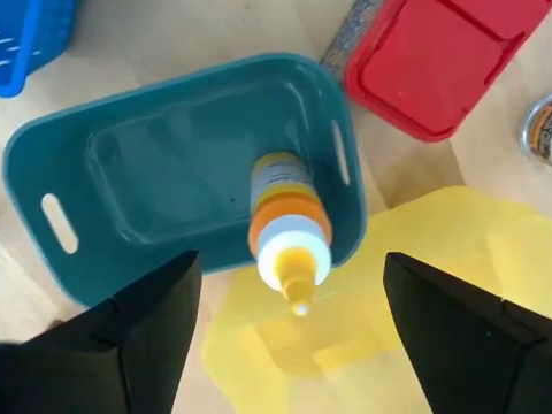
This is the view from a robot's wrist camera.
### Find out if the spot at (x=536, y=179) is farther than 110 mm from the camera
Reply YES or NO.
YES.

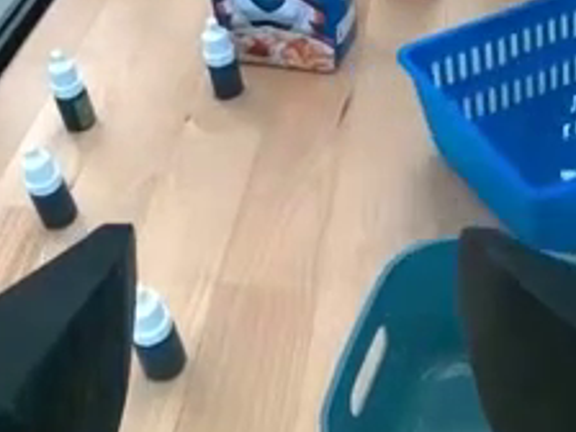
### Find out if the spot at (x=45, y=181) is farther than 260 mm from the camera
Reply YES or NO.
YES.

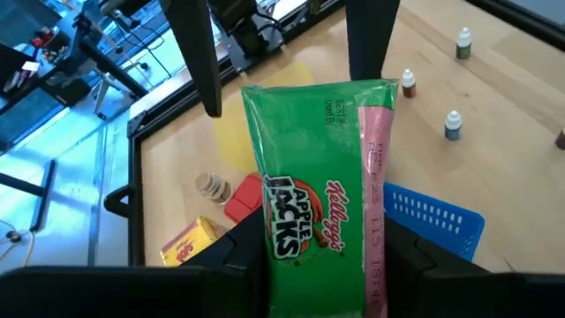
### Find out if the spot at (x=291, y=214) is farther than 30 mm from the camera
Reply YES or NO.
YES.

